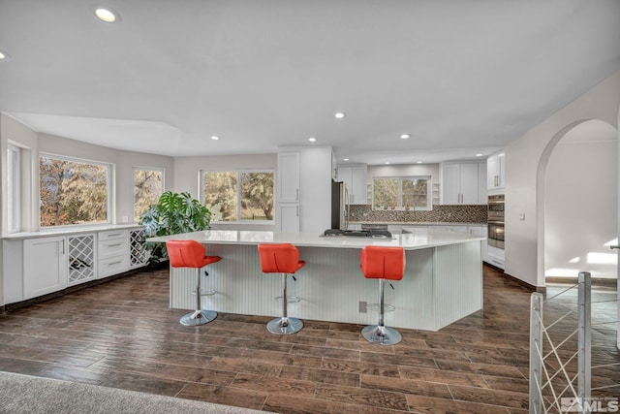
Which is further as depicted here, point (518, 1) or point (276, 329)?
point (276, 329)

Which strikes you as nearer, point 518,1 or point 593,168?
point 518,1

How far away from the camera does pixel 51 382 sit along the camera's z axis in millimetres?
1756

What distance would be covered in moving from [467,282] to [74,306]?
15.6ft

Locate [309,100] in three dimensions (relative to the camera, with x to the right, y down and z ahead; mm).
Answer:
(-5, -1145, 2750)

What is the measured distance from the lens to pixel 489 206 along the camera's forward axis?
529 cm

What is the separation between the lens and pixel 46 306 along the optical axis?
125 inches

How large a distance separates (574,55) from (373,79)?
1508 mm

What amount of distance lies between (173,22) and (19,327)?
11.0 ft

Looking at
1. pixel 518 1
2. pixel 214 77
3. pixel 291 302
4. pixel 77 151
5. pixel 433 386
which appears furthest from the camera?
pixel 77 151

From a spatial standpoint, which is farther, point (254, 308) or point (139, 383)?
point (254, 308)

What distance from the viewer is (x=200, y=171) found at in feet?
19.5

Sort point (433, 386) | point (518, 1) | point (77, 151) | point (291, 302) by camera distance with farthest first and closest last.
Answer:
1. point (77, 151)
2. point (291, 302)
3. point (433, 386)
4. point (518, 1)

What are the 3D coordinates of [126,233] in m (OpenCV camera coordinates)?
(-3.30, 0.47, 4.60)

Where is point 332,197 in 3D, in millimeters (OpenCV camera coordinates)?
(370, -158, 4164)

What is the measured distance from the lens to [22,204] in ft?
12.0

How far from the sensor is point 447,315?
2709 millimetres

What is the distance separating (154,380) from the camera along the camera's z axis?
183cm

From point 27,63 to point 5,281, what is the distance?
2629 mm

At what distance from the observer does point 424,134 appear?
3.95 metres

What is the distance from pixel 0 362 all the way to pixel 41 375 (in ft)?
1.72

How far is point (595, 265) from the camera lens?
13.2 ft

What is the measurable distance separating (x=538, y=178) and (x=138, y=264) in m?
6.80
